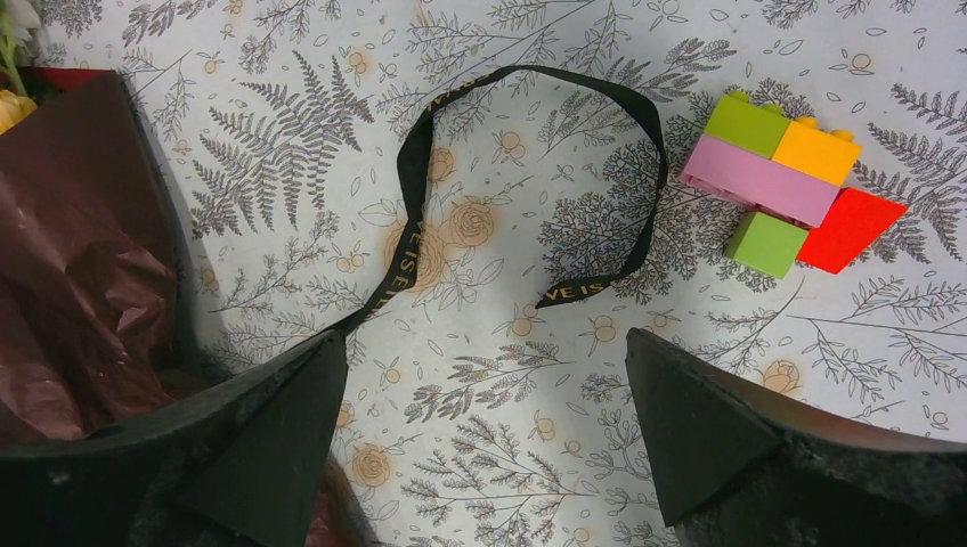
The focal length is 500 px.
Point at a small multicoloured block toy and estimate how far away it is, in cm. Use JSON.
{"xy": [766, 162], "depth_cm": 22.1}
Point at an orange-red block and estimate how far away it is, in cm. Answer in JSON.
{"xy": [861, 215], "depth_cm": 21.7}
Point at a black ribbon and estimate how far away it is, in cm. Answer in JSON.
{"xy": [573, 290], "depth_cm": 27.0}
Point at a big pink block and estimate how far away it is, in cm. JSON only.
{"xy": [737, 176], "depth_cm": 22.4}
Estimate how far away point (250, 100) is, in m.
0.318
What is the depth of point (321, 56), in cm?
30.3
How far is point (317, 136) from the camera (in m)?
0.308
